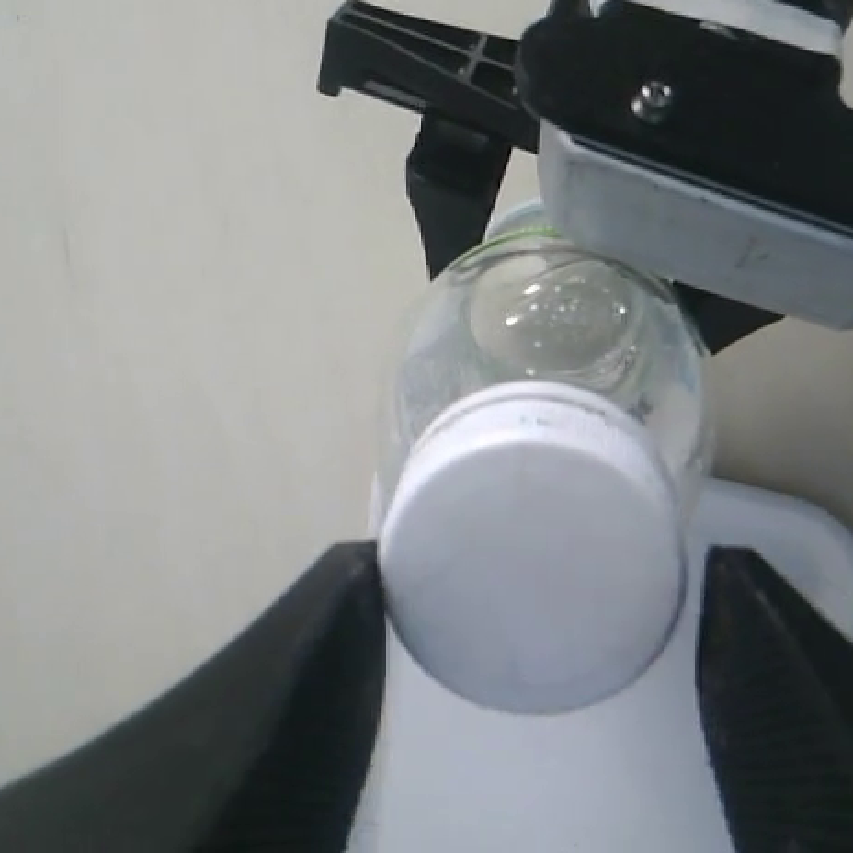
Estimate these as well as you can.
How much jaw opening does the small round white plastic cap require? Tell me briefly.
Around 0.036 metres, I'd say.
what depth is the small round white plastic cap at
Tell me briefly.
Close to 0.109 metres.
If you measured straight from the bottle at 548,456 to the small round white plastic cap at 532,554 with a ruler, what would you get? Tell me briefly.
Just about 0.012 metres.
